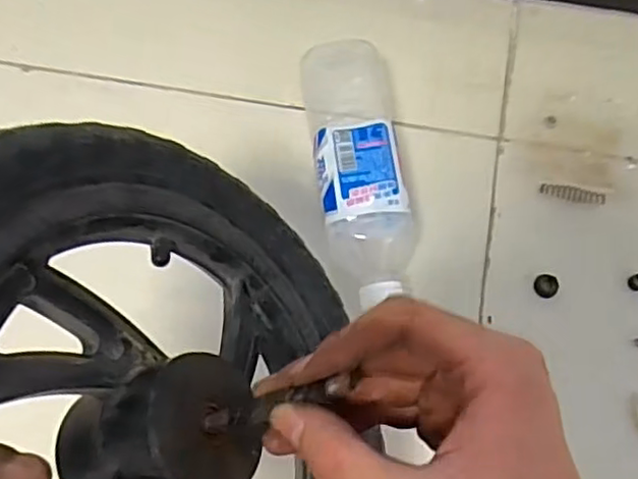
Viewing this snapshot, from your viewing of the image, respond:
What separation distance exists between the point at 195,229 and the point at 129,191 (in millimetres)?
41

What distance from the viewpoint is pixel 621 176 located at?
0.531 m

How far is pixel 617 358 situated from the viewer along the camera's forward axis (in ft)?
1.627

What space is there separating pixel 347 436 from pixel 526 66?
1.423 ft

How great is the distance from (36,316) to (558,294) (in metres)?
0.389

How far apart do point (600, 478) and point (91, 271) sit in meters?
0.393

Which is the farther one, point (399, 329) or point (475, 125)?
point (475, 125)

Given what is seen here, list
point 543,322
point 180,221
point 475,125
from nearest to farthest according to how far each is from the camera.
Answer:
point 180,221 → point 543,322 → point 475,125

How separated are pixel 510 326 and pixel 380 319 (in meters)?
0.307

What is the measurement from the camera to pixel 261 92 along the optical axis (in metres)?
0.592

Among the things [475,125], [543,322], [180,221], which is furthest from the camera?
[475,125]

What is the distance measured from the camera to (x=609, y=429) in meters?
0.485

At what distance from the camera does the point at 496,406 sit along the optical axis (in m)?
0.218

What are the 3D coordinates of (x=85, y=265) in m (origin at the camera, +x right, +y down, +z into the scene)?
(-0.162, 0.018, 0.477)

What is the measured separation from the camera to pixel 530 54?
568 mm

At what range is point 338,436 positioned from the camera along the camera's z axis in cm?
22.6

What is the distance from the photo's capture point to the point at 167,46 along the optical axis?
1.979ft

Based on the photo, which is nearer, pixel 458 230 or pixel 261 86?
pixel 458 230

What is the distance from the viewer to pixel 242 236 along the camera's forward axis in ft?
1.099

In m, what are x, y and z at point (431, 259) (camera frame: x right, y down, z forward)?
(0.088, 0.015, 0.520)

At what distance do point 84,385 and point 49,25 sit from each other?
0.444 metres

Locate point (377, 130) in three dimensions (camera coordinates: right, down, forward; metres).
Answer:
(0.042, -0.079, 0.488)
